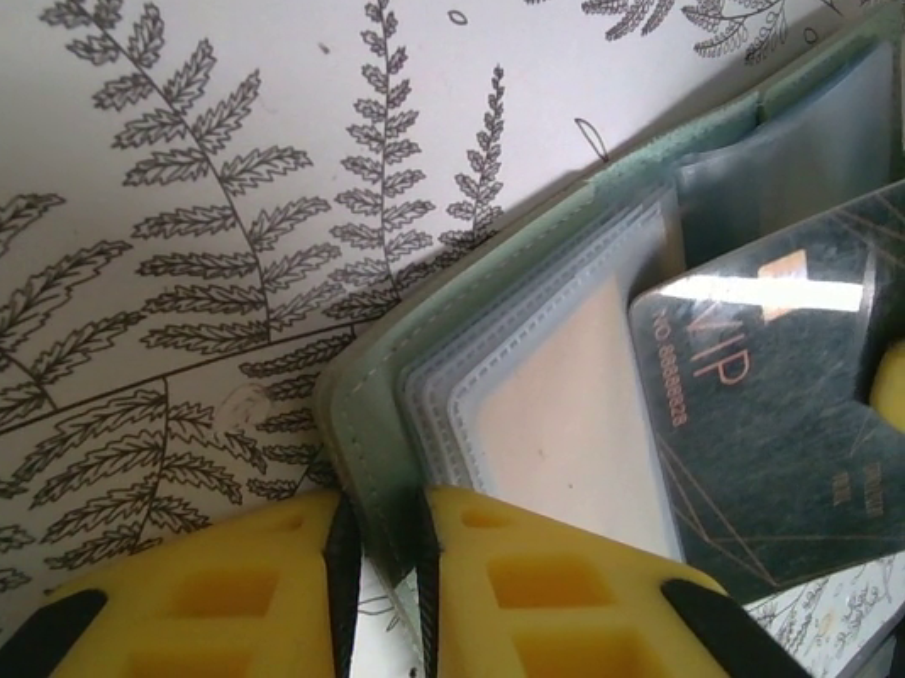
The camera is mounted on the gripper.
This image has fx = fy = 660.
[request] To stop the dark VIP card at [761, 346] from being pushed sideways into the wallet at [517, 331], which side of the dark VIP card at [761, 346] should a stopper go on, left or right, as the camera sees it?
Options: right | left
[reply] left
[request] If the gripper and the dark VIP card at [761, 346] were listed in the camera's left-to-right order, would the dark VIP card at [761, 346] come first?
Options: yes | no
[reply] no
